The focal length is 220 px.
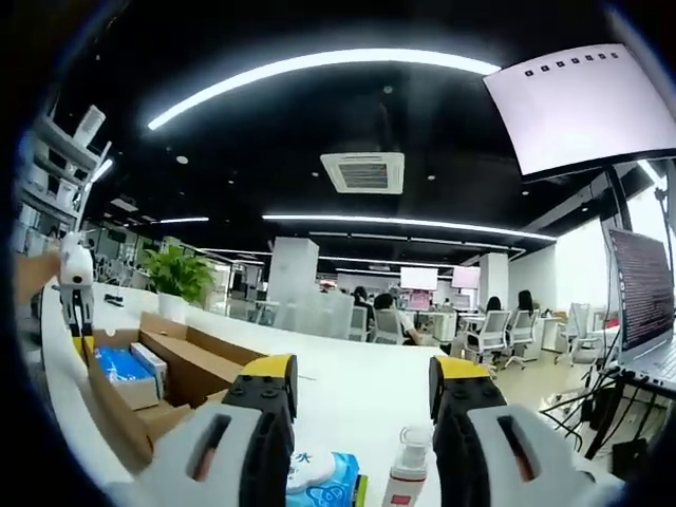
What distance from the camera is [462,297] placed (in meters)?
3.171

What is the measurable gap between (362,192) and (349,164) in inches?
27.22

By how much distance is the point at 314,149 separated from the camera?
2.402 metres

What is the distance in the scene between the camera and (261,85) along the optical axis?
147.2cm

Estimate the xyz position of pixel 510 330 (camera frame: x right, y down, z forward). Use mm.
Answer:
(2017, 955, 2289)

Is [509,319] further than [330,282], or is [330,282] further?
[330,282]

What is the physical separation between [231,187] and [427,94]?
10.475ft

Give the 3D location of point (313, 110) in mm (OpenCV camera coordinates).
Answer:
(-430, -1461, 1837)

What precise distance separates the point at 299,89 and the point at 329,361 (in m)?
2.140

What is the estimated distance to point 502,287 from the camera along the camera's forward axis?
4555mm

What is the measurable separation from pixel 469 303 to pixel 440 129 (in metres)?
2.556

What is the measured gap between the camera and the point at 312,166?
106.48 inches

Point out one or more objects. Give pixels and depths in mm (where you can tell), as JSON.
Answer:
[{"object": "table", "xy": [349, 391], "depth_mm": 458}, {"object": "laptop", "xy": [644, 296]}, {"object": "blue soft pack", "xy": [123, 364]}, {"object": "green plant", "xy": [181, 273], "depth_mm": 689}, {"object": "open shoe box", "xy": [175, 364]}, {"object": "small white bottle", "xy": [405, 475]}]

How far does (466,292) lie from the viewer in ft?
10.430

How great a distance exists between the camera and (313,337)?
1.100 metres

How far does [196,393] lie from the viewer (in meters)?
0.219

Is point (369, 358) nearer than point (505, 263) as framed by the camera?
Yes

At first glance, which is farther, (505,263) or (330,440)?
(505,263)
